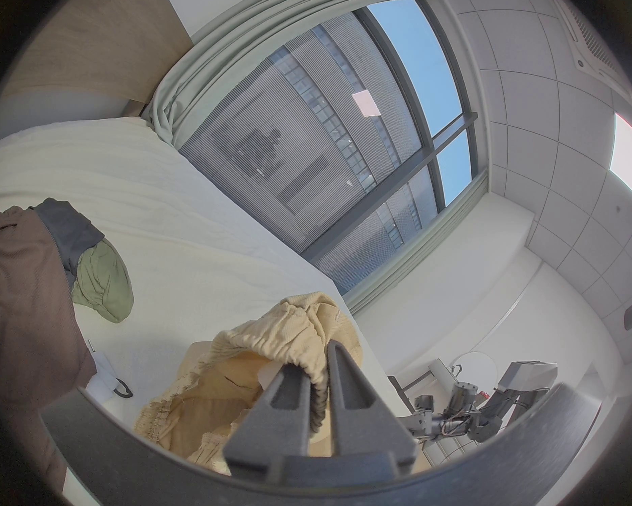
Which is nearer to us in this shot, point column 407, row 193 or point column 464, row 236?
point column 407, row 193
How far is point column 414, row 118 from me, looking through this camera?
3.9 ft
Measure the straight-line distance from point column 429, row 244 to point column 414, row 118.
4.6 ft
